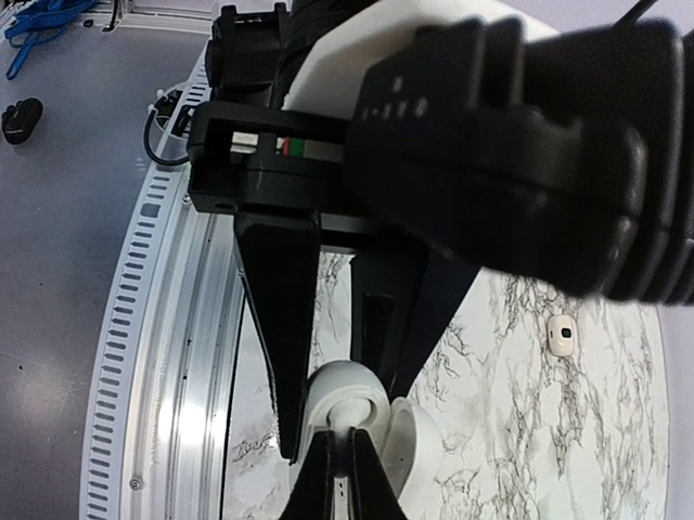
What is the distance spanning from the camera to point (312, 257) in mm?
92

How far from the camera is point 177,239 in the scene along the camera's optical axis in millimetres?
337

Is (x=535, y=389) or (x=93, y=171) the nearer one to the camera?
(x=93, y=171)

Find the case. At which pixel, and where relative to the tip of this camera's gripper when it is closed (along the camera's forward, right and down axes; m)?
(338, 381), offset (0.005, -0.001, -0.018)

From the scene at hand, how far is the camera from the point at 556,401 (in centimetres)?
38.4

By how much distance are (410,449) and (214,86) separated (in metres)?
0.345

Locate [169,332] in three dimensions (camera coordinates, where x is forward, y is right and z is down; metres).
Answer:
(0.303, -0.148, 0.066)

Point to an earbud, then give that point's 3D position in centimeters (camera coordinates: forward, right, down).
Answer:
[356,417], at (9.8, 0.5, 4.5)

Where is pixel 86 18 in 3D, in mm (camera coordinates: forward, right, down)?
(413, -398, -378)

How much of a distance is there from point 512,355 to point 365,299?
0.331 metres

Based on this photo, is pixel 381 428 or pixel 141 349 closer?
pixel 381 428

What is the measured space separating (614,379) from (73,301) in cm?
67.9

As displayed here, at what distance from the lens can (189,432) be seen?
276 millimetres

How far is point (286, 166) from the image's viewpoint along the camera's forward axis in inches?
3.51

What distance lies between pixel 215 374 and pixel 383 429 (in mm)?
240

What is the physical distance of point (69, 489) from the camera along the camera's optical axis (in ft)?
0.734

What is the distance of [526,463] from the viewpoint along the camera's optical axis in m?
0.343

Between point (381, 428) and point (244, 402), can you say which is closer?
point (381, 428)

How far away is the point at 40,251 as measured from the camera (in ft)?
0.953
